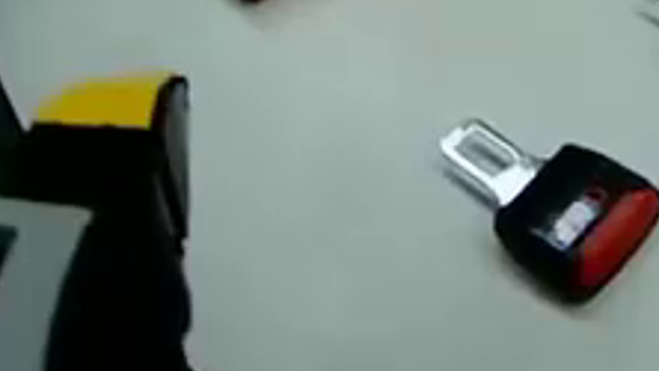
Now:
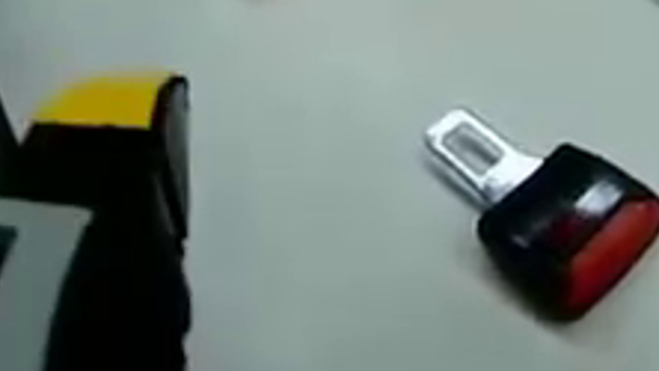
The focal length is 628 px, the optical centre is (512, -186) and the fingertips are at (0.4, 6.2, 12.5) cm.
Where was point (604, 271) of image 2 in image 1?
[609, 257]
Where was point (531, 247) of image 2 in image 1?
[544, 237]
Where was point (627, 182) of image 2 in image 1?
[627, 175]
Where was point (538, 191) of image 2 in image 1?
[547, 187]
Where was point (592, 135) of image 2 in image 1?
[592, 136]
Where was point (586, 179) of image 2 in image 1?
[589, 174]
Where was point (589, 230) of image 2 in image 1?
[594, 219]
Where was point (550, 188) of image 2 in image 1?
[557, 184]
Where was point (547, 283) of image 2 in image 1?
[558, 269]
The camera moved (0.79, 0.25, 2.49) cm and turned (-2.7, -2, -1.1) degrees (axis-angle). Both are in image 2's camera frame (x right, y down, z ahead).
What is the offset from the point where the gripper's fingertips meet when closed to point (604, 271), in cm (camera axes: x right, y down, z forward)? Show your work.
In image 1: (609, 257)
Lens distortion: large, but it has little effect on this depth
Corrected for the turn = (609, 257) rotated by (2.7, 2, 1.1) degrees = (620, 218)
Parallax in y = 218 - 271 = -53 px
Pixels from centre = 218 - (-186) = 404 px
Depth = (focal length · move down - pixels from centre · move ahead) / parallax = (628 · 0.25 - 404 · 2.49) / (-53) = (157 - 1005.96) / (-53) = -848.96 / (-53) = 16.0 cm
Right of the camera ≈ 2.9 cm
Down from the camera ≈ 14.6 cm
From the fingertips = (right, down, depth) - fingertips = (2.9, 14.6, 16.0) - (0.4, 6.2, 12.5) = (2.5, 8.4, 3.5) cm
If I closed now, would that point be between the fingertips? no
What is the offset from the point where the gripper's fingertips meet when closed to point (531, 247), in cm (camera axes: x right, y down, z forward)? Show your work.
In image 1: (544, 237)
Lens distortion: large, but it has little effect on this depth
Corrected for the turn = (544, 237) rotated by (2.7, 2, 1.1) degrees = (557, 197)
Parallax in y = 197 - 247 = -50 px
Pixels from centre = 197 - (-186) = 383 px
Depth = (focal length · move down - pixels from centre · move ahead) / parallax = (628 · 0.25 - 383 · 2.49) / (-50) = (157 - 953.67) / (-50) = -796.67 / (-50) = 15.9 cm
Right of the camera ≈ 0.6 cm
Down from the camera ≈ 13.3 cm
From the fingertips = (right, down, depth) - fingertips = (0.6, 13.3, 15.9) - (0.4, 6.2, 12.5) = (0.2, 7.1, 3.4) cm
If I closed now, would that point be between the fingertips? no
